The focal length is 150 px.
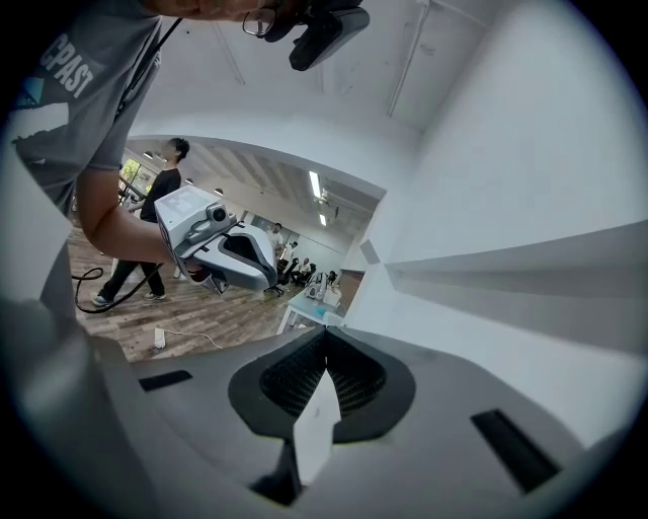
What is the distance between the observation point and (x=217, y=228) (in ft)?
0.60

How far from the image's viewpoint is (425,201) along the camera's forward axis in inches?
30.56

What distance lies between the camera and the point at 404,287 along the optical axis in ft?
3.14

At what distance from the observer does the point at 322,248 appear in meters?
5.10

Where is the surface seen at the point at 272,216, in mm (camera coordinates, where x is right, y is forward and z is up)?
(-1880, 5211, 1389)

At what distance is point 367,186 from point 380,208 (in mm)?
258

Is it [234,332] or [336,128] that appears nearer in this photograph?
[336,128]

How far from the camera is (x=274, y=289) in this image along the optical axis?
4226 millimetres

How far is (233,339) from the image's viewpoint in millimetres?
1539

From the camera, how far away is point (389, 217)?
3.694ft

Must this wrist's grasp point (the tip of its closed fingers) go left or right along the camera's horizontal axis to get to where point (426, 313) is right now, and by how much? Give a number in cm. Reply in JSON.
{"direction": "right", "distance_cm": 48.8}

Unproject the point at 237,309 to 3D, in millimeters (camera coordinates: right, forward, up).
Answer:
(-1448, 2233, -896)

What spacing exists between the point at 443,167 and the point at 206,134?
2.67 meters

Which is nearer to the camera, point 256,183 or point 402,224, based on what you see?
point 402,224

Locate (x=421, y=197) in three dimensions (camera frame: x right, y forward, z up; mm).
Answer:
(622, 857, 375)

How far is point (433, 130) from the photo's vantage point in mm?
972

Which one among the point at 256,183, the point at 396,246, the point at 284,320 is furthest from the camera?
the point at 256,183

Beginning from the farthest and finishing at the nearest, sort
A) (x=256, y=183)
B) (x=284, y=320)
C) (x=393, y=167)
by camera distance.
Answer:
(x=256, y=183) → (x=284, y=320) → (x=393, y=167)

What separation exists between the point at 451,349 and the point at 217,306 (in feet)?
8.73

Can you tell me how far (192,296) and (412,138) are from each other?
3530 millimetres

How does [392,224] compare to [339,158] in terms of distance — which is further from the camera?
[339,158]

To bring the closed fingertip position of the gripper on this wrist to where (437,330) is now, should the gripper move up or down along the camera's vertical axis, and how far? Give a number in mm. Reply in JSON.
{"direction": "down", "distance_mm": 256}

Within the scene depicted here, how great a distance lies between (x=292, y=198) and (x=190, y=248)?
18.046 feet

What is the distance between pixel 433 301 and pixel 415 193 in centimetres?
80.8

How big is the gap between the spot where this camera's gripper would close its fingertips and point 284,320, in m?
1.69

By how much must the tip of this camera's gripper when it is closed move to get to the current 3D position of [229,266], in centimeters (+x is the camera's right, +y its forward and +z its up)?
(-9.8, 4.4, 4.1)

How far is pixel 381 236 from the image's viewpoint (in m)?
1.11
